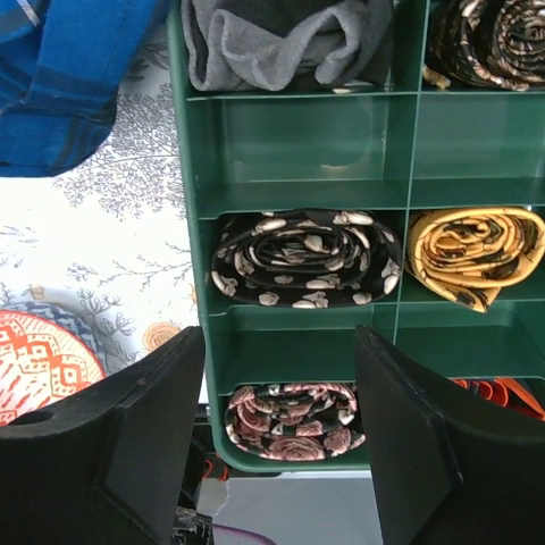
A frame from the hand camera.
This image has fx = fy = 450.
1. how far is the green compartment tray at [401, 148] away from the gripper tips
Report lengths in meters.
0.155 m
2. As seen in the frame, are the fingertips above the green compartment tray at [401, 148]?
no
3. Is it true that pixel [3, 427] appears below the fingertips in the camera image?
yes
